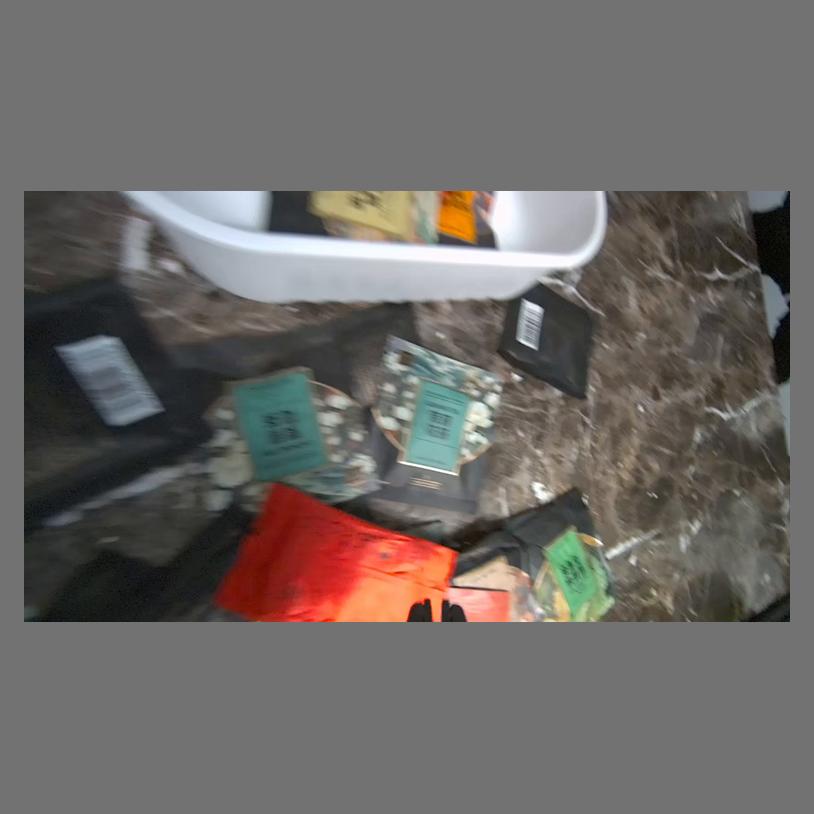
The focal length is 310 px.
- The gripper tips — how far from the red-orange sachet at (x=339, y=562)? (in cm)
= 7.2
